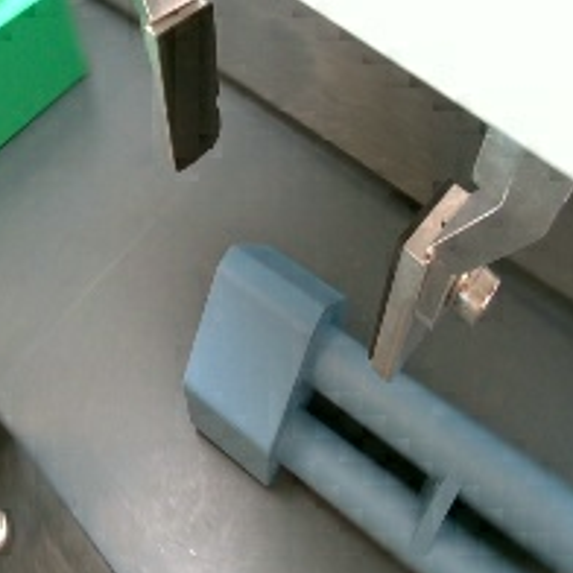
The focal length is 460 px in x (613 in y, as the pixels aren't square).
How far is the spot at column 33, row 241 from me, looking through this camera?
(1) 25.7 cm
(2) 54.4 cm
1
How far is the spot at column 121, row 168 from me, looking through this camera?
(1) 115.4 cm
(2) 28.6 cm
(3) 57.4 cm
2
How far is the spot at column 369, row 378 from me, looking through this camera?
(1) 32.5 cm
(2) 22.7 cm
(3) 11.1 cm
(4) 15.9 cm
4
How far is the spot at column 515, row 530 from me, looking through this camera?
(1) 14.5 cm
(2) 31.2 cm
1
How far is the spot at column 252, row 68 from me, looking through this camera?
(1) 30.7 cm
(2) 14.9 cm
1
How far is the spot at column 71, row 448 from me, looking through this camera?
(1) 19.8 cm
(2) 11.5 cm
1
